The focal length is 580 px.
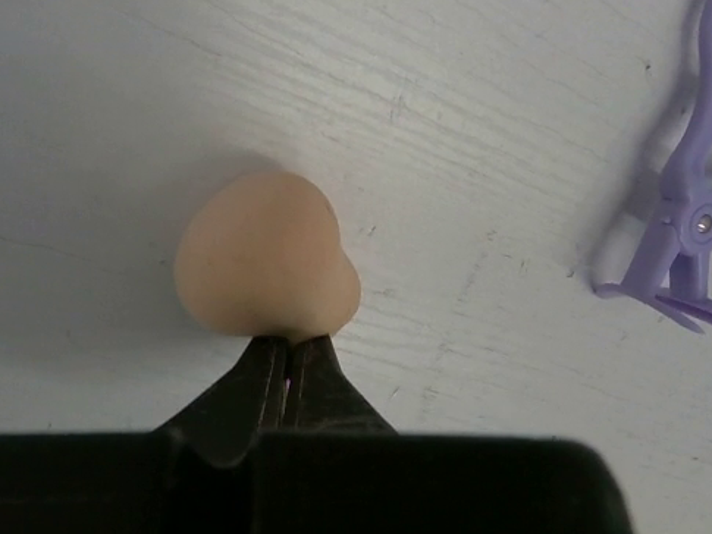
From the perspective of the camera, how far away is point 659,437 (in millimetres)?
220

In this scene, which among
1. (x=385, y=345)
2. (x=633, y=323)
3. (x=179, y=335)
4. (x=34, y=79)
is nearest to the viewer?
(x=34, y=79)

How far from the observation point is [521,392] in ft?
0.624

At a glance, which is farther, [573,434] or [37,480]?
[573,434]

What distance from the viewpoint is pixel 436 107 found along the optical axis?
14.4cm

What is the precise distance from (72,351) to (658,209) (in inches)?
6.33

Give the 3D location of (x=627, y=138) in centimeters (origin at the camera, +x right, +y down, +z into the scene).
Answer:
(7.5, -3.6, 16.4)

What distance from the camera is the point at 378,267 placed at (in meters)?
0.156

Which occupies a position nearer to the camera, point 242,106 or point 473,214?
point 242,106

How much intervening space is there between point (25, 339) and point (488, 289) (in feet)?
0.408

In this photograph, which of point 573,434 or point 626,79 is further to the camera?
point 573,434

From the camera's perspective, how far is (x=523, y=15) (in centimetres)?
14.2

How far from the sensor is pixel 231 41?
124mm

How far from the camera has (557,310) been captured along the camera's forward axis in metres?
0.181

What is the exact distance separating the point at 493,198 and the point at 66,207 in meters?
0.108

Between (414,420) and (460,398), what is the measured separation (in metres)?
0.016

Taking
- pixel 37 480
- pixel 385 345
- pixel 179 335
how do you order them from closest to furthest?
pixel 37 480
pixel 179 335
pixel 385 345

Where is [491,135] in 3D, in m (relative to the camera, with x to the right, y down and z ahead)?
(0.035, -0.034, 0.151)

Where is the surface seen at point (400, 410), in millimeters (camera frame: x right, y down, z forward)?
(13, 44, 178)

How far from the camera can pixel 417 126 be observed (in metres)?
0.144

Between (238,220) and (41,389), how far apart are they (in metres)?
0.073

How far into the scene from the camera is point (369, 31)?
0.132 meters

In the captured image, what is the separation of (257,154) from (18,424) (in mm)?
92
